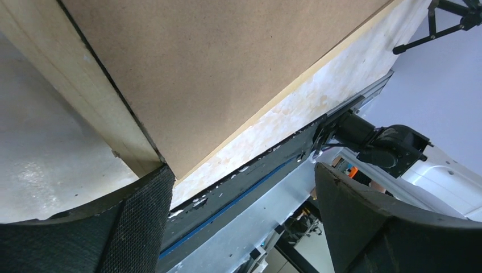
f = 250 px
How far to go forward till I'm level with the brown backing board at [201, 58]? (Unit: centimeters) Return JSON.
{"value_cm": 2.9}
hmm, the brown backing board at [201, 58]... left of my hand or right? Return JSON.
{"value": "left"}
